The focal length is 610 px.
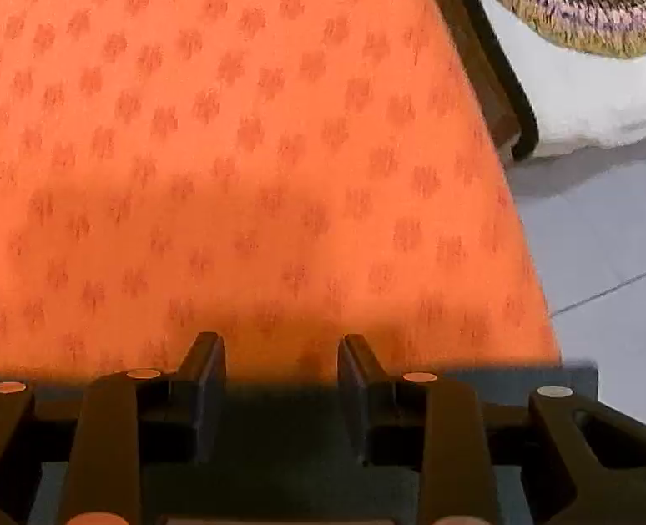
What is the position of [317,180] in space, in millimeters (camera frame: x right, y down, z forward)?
(-2, -31, 236)

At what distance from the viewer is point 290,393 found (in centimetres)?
22.1

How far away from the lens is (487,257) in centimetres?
23.2

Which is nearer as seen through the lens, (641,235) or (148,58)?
(148,58)

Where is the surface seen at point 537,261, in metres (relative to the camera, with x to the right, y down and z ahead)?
(0.378, 0.003, 1.060)

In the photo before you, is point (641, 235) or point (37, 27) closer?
point (37, 27)

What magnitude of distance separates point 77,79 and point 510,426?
0.733 feet

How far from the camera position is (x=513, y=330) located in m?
0.229

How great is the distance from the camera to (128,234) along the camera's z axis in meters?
0.233

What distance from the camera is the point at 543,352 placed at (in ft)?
0.751

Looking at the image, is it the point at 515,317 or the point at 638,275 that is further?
the point at 638,275

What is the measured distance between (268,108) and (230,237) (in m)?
0.053

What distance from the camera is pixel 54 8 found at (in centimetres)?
24.4

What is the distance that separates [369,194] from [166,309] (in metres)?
0.088

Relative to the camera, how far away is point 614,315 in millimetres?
1056

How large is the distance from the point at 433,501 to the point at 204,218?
0.184 metres

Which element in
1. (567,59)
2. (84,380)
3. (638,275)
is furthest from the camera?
(638,275)

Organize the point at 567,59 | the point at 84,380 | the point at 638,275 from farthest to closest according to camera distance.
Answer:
the point at 638,275, the point at 567,59, the point at 84,380

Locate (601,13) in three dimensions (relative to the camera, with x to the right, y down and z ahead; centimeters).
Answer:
(31.7, -27.0, 61.1)

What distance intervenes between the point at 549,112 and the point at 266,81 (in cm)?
45.5

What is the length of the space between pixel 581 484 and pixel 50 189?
0.226 metres

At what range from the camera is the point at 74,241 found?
23.3cm

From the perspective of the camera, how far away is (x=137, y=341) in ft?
0.753
